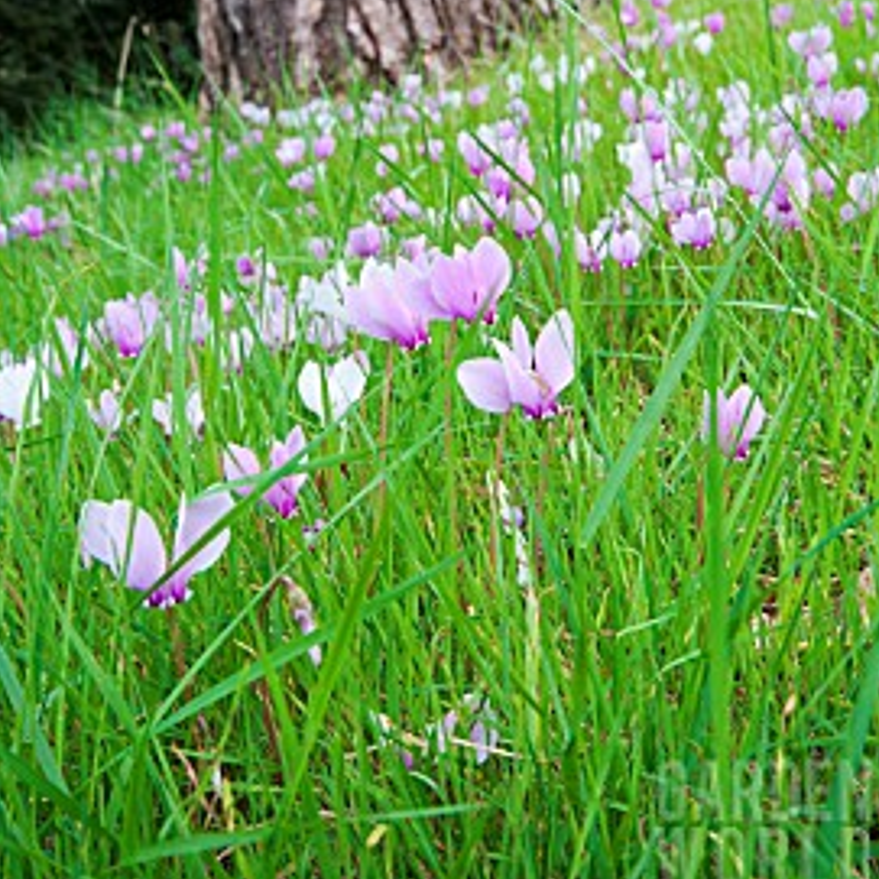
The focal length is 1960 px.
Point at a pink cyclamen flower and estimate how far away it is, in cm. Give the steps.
Pixel: (147, 546)
Edge pixels: (82, 546), (228, 540)
Size in pixels = √((228 − 82)² + (546 − 540)²) = 146 px
True size ≈ 3.3 cm
Distance from the camera = focal length × true size ÷ size in pixels = 1960 × 3.3 ÷ 146 = 44.3 cm
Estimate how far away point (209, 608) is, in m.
0.498
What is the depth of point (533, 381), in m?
0.469
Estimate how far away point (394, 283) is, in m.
0.501
